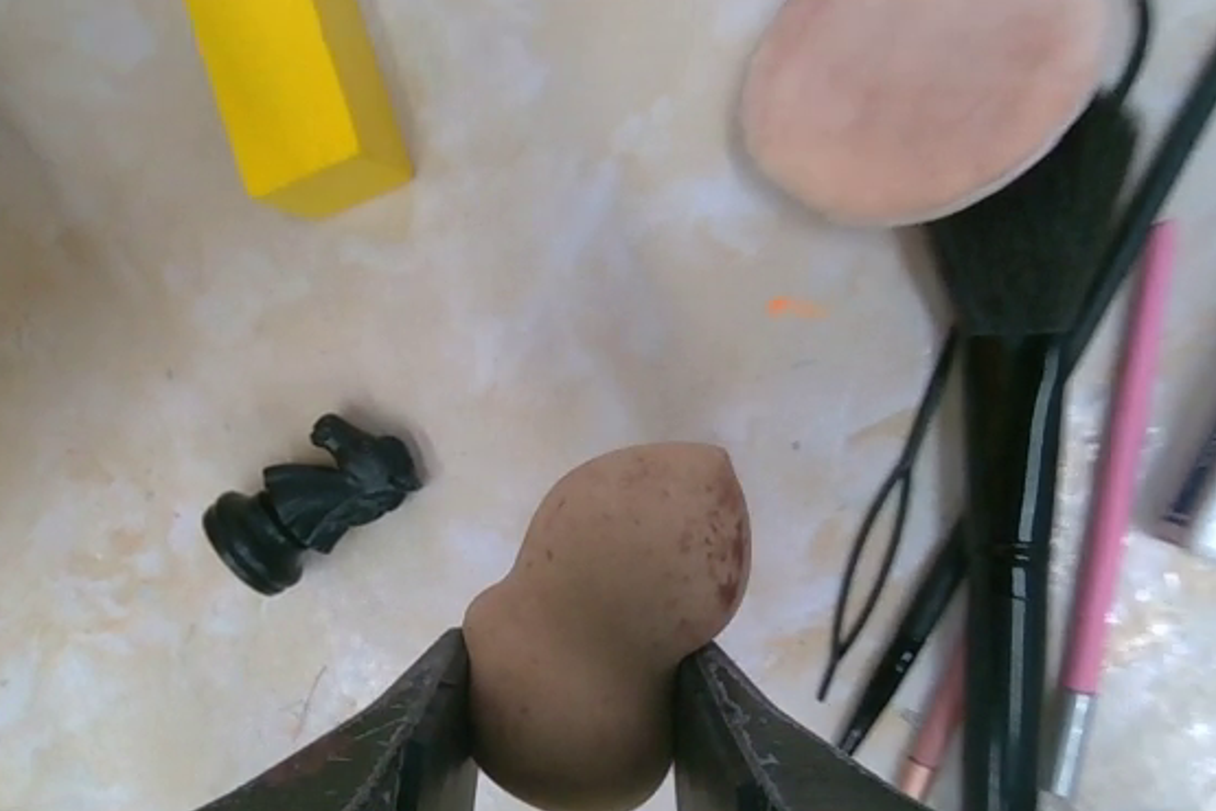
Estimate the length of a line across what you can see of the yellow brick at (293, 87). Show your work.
True size: about 3.2 cm
Endpoints: (219, 112), (375, 61)
Size in pixels = sqrt((375 - 219)^2 + (112 - 61)^2) = 164 px
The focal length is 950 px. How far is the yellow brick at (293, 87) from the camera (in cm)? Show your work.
Distance = focal length * true size / size in pixels = 950 * 3.2 / 164 = 18.5 cm
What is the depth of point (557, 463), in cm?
19.8
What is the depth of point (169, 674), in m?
0.224
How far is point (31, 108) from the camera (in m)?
0.216
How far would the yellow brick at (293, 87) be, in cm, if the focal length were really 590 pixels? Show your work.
Distance = focal length * true size / size in pixels = 590 * 3.2 / 164 = 11.5 cm
